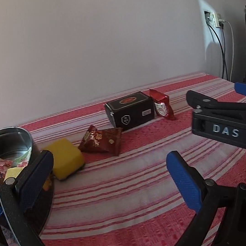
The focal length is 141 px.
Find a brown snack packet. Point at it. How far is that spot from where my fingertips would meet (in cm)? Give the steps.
Where the fingertips would meet: at (108, 147), depth ≈ 13.1 cm
Brown snack packet: at (102, 140), depth ≈ 23.4 cm
Forward = object depth − fingertip depth = 23.4 − 13.1 = 10.3 cm
Right of the fingertips ≈ -1.1 cm
Down from the fingertips ≈ 1.6 cm
Total distance = √(forward² + right² + down²) = √(10.3² + (-1.1)² + 1.6²) = 10.5 cm
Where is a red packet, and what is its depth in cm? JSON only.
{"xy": [162, 106], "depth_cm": 27.2}
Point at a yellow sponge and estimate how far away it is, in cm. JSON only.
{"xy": [65, 159], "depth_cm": 19.7}
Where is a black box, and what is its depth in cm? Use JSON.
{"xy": [131, 112], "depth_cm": 26.5}
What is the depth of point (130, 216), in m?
0.131
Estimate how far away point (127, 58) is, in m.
0.436
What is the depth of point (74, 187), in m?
0.181
